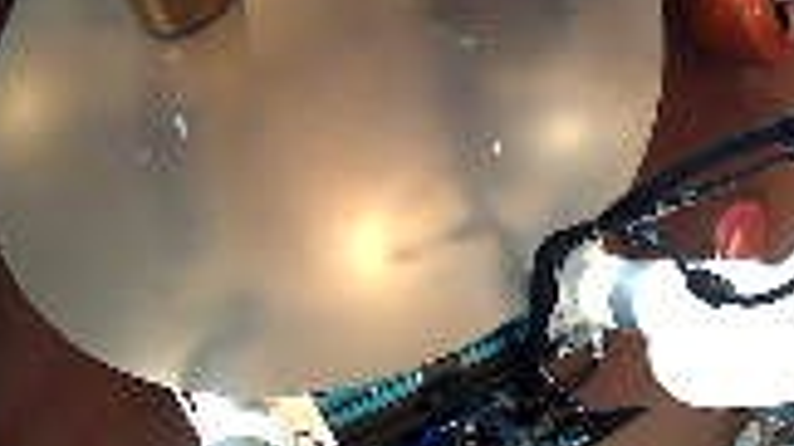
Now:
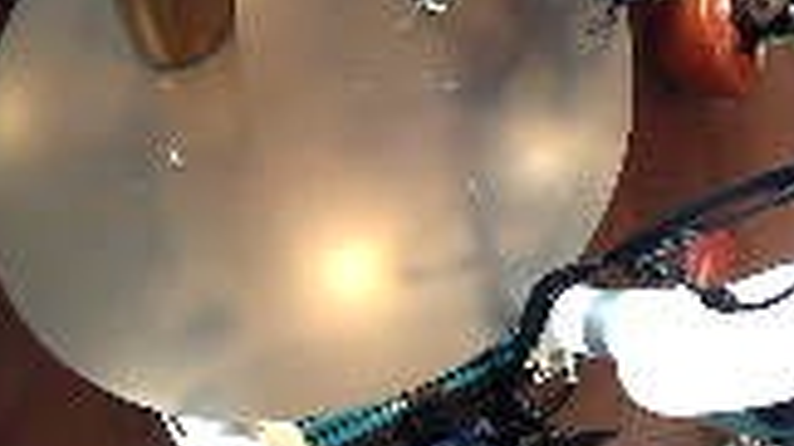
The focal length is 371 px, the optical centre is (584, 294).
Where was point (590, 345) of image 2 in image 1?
[618, 319]
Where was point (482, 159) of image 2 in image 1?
[502, 121]
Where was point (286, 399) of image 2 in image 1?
[298, 373]
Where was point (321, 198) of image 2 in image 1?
[330, 161]
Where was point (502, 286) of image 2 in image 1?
[521, 252]
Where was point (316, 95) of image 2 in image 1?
[324, 55]
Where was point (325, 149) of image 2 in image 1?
[335, 110]
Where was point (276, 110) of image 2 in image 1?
[283, 72]
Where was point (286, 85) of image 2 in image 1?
[293, 47]
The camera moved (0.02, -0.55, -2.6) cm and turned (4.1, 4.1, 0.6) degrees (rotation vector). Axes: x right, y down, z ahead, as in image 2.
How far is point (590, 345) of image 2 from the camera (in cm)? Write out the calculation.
Same point in image 1: (618, 319)
Lens distortion: small
Without the rotation = (618, 319) rotated by (-4.1, -4.1, -0.6) degrees = (592, 345)
Disparity in x = 592 - 590 = 2 px, too small to triangulate
Depth: about 47.9 cm
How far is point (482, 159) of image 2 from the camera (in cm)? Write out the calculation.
Same point in image 1: (502, 121)
Lens distortion: too large to triangulate
Depth: about 40.3 cm
